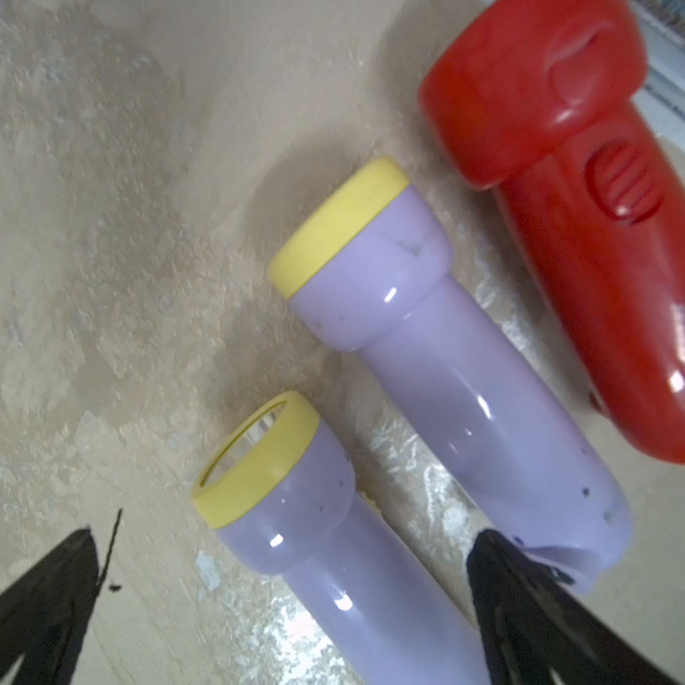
Gripper direction (vertical, image) to get closer to the lavender flashlight at (358, 272): up.
Sliding the lavender flashlight at (358, 272) over to the red flashlight at (540, 129) would move it in the image in this vertical direction: up.
Horizontal move in the image needed to bring the red flashlight at (540, 129) to the lavender flashlight at (358, 272): left.
